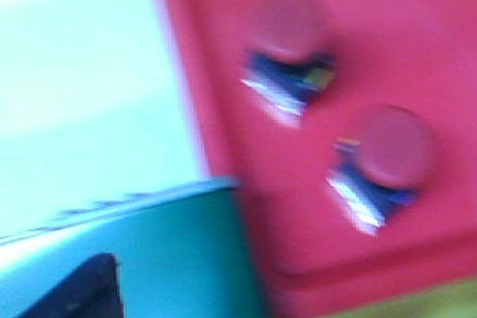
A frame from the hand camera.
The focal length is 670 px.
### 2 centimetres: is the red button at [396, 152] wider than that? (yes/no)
yes

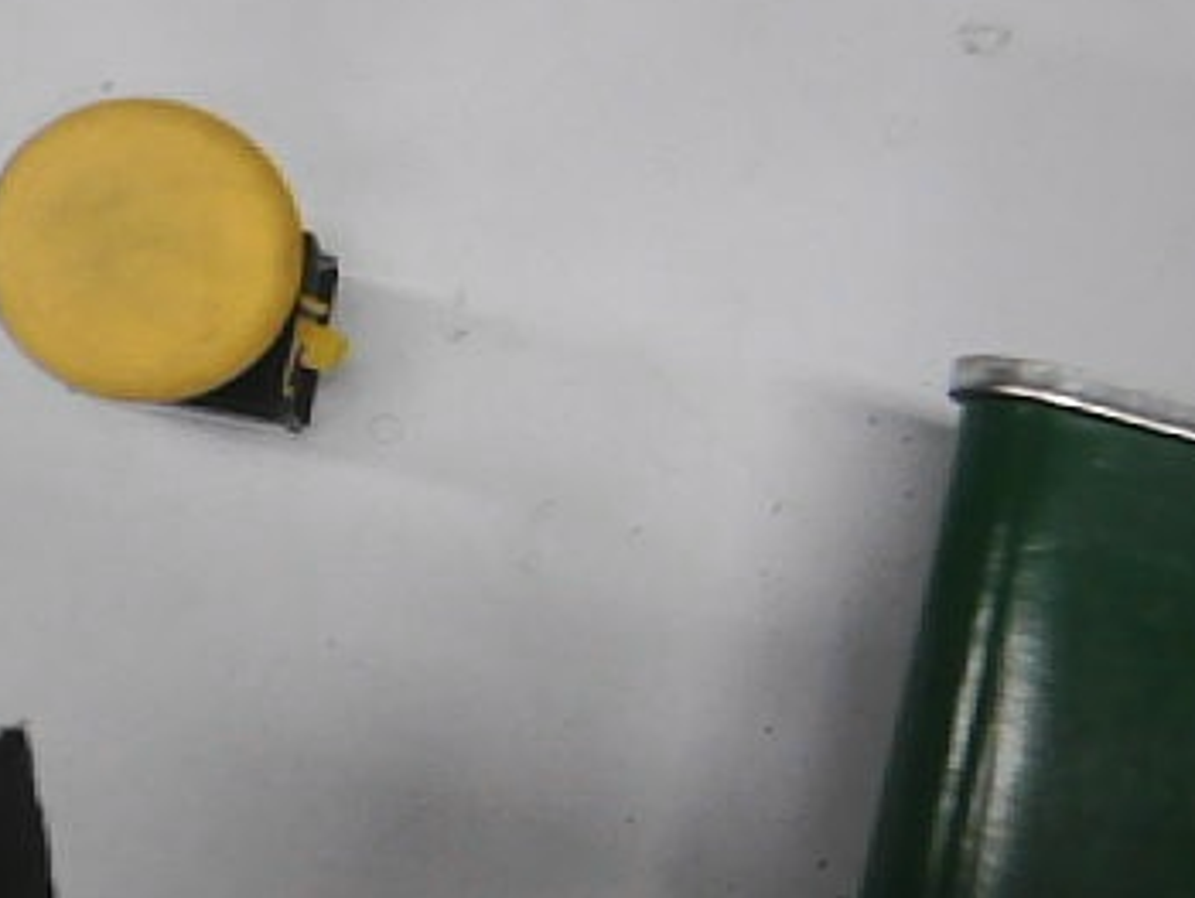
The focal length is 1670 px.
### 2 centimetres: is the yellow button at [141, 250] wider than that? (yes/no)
yes

